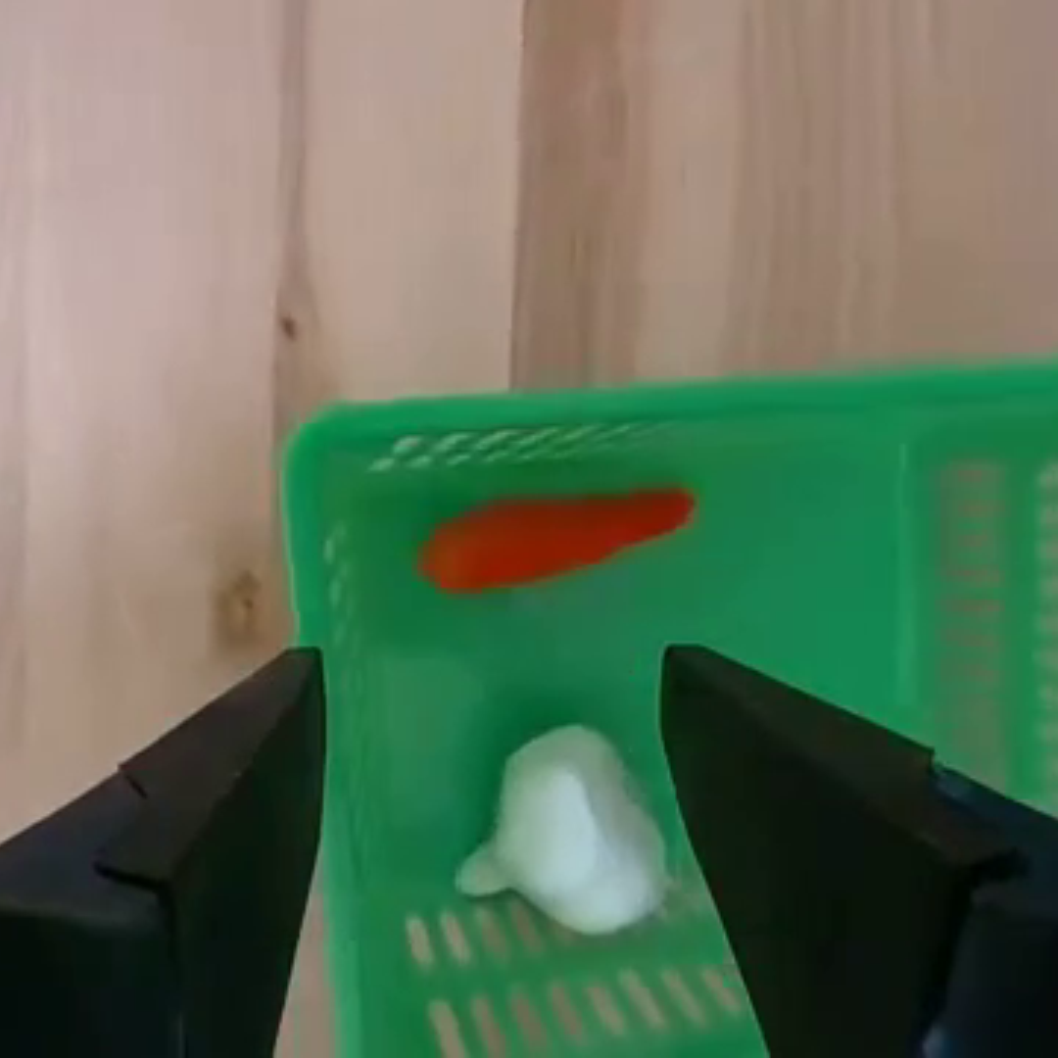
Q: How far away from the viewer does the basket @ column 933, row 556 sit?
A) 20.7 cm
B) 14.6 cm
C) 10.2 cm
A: A)
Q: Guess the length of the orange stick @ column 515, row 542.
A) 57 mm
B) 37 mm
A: A)
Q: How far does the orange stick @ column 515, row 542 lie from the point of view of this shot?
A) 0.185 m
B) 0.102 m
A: A)
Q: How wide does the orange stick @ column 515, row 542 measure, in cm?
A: 1.4 cm
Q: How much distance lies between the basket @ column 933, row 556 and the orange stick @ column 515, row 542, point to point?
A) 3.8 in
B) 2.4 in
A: A)
